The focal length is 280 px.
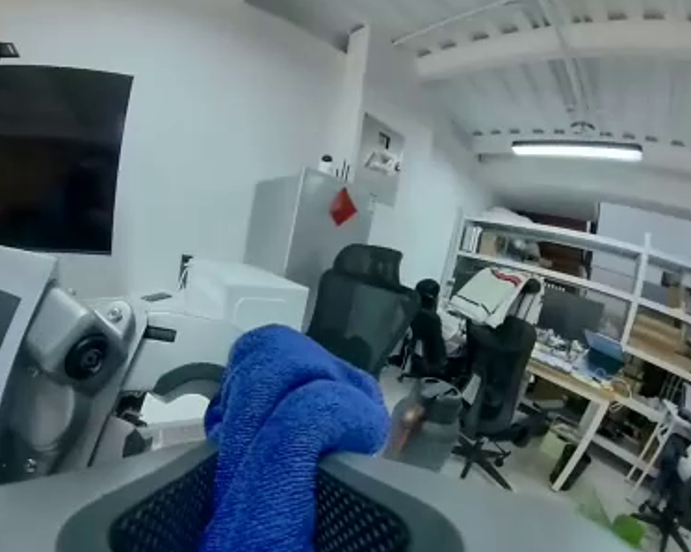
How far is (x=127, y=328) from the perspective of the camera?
8.0 centimetres

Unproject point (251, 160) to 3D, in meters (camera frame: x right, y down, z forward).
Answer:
(-0.548, -0.728, 1.622)

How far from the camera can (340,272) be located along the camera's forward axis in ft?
4.55

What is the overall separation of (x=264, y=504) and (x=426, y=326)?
8.094 ft

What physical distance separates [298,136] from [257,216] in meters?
0.66

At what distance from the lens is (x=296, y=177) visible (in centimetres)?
132.9

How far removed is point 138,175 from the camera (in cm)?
118.5

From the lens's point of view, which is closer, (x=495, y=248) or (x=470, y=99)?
(x=470, y=99)

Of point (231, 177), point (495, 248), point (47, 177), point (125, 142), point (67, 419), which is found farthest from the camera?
point (495, 248)

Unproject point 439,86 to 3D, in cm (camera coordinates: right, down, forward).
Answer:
(96.3, -178.2, 250.1)

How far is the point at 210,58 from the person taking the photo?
4.319 ft

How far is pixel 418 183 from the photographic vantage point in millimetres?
2497

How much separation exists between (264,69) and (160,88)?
0.68 metres

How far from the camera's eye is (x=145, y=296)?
1.18 m

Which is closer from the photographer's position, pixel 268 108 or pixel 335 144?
pixel 268 108

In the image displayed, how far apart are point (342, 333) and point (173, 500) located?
4.128 ft

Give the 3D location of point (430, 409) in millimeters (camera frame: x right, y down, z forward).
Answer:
(154, 224, 462)

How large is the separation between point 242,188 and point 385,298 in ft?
3.54

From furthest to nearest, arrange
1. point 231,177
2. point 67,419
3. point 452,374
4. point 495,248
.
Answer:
point 495,248, point 452,374, point 231,177, point 67,419

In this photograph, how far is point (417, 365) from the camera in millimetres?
2930

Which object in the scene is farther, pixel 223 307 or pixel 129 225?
pixel 129 225

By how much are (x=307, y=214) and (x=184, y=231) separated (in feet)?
2.38

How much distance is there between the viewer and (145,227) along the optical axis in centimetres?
126.1
